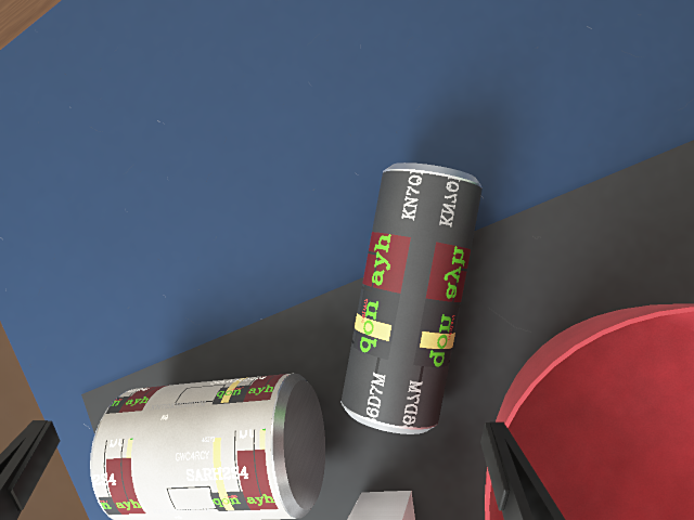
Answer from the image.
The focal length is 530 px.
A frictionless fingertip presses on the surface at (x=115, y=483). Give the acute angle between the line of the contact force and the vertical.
7 degrees
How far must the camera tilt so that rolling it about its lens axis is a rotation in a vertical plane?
76 degrees
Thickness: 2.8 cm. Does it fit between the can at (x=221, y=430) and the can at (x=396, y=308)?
no
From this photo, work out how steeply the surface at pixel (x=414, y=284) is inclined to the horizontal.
9 degrees
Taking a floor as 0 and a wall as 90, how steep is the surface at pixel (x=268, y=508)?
38 degrees
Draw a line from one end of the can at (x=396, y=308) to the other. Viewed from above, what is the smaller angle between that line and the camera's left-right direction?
79 degrees
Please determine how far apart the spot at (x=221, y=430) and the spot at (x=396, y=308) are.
10.6 cm
